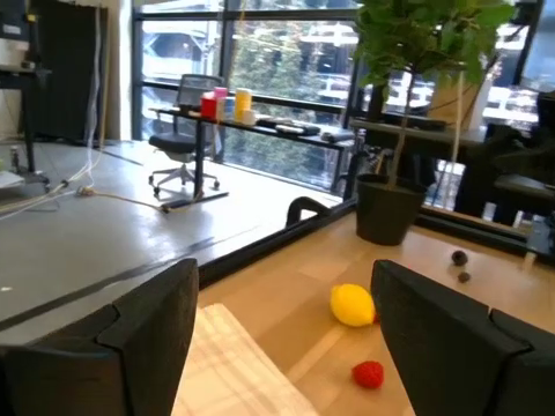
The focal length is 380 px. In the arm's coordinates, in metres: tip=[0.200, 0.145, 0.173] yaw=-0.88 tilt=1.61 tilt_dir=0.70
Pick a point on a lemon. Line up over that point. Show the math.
Lemon: at (350, 302)
Going straight down, the gripper lands: below the image
Error right in the image ≈ 0.123 m
Error up in the image ≈ 0.257 m
Image right, in the arm's axes = (cos(yaw), sin(yaw)) = (cos(-0.88), sin(-0.88)) = (0.637, -0.771)
Image up, in the arm's axes = (-sin(yaw), cos(yaw)) = (0.771, 0.637)
Move = error right · image right + error up · image up = 0.123 · (0.637, -0.771) + 0.257 · (0.771, 0.637) = (0.276, 0.069) m
Target = tip + move = (0.200, 0.145) + (0.276, 0.069) = (0.476, 0.214) m
Distance to move = √(0.276² + 0.069²) = 0.284 m
Lined up already (within 0.02 m)? 0.284 ≥ 0.02, so no
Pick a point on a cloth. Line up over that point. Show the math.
Cloth: at (235, 385)
Going straight down, the gripper lands: below the image
Error right in the image ≈ 0.003 m
Error up in the image ≈ 0.140 m
Image right, in the arm's axes = (cos(yaw), sin(yaw)) = (cos(-0.88), sin(-0.88)) = (0.637, -0.771)
Image up, in the arm's axes = (-sin(yaw), cos(yaw)) = (0.771, 0.637)
Move = error right · image right + error up · image up = 0.003 · (0.637, -0.771) + 0.140 · (0.771, 0.637) = (0.110, 0.087) m
Target = tip + move = (0.200, 0.145) + (0.110, 0.087) = (0.310, 0.232) m
Distance to move = √(0.110² + 0.087²) = 0.140 m
Lined up already (within 0.02 m)? 0.140 ≥ 0.02, so no
